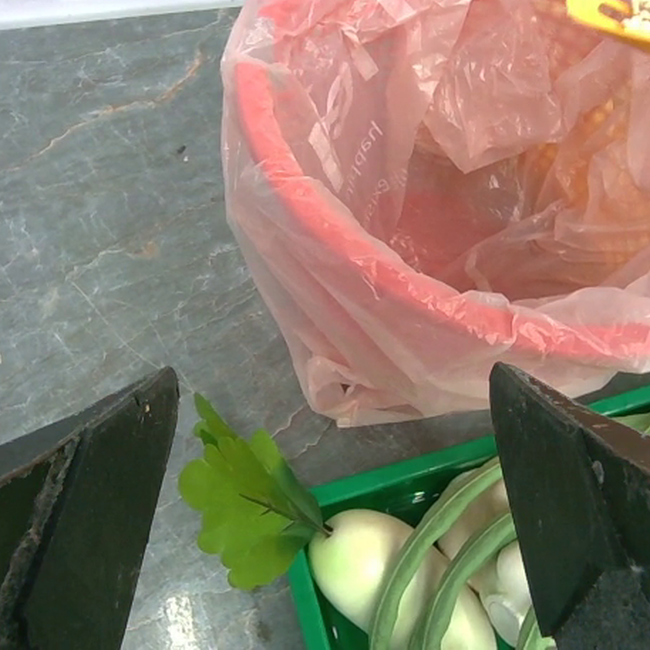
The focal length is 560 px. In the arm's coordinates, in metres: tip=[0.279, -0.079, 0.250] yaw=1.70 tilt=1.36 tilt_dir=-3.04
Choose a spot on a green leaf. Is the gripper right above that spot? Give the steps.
Green leaf: pixel (260, 515)
Going straight down, the gripper lands at: (307, 491)
Error right in the picture ≈ -0.022 m
Error up in the picture ≈ -0.015 m
Picture right, in the arm's axes = (cos(yaw), sin(yaw)) = (cos(1.70), sin(1.70)) = (-0.129, 0.992)
Picture up, in the arm's axes = (-sin(yaw), cos(yaw)) = (-0.992, -0.129)
Move = error right · picture right + error up · picture up = -0.022 · (-0.129, 0.992) + (-0.015) · (-0.992, -0.129) = (0.018, -0.020) m
Goal = tip + move = (0.279, -0.079) + (0.018, -0.020) = (0.297, -0.099) m
Distance to move = √(0.018² + (-0.020)²) = 0.027 m
Lined up (within 0.02 m)? 0.027 ≥ 0.02, so no
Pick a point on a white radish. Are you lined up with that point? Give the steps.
White radish: pixel (352, 561)
Going straight down, the gripper lands at: (307, 491)
Error right in the picture ≈ 0.023 m
Error up in the picture ≈ -0.033 m
Picture right, in the arm's axes = (cos(yaw), sin(yaw)) = (cos(1.70), sin(1.70)) = (-0.129, 0.992)
Picture up, in the arm's axes = (-sin(yaw), cos(yaw)) = (-0.992, -0.129)
Move = error right · picture right + error up · picture up = 0.023 · (-0.129, 0.992) + (-0.033) · (-0.992, -0.129) = (0.030, 0.027) m
Goal = tip + move = (0.279, -0.079) + (0.030, 0.027) = (0.309, -0.052) m
Distance to move = √(0.030² + 0.027²) = 0.040 m
Lined up (within 0.02 m)? 0.040 ≥ 0.02, so no
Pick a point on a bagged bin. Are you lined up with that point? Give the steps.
Bagged bin: pixel (475, 184)
Going straight down, the gripper lands at: (307, 491)
Error right in the picture ≈ 0.103 m
Error up in the picture ≈ 0.185 m
Picture right, in the arm's axes = (cos(yaw), sin(yaw)) = (cos(1.70), sin(1.70)) = (-0.129, 0.992)
Picture up, in the arm's axes = (-sin(yaw), cos(yaw)) = (-0.992, -0.129)
Move = error right · picture right + error up · picture up = 0.103 · (-0.129, 0.992) + 0.185 · (-0.992, -0.129) = (-0.197, 0.078) m
Goal = tip + move = (0.279, -0.079) + (-0.197, 0.078) = (0.082, -0.001) m
Distance to move = √((-0.197)² + 0.078²) = 0.212 m
Lined up (within 0.02 m)? 0.212 ≥ 0.02, so no
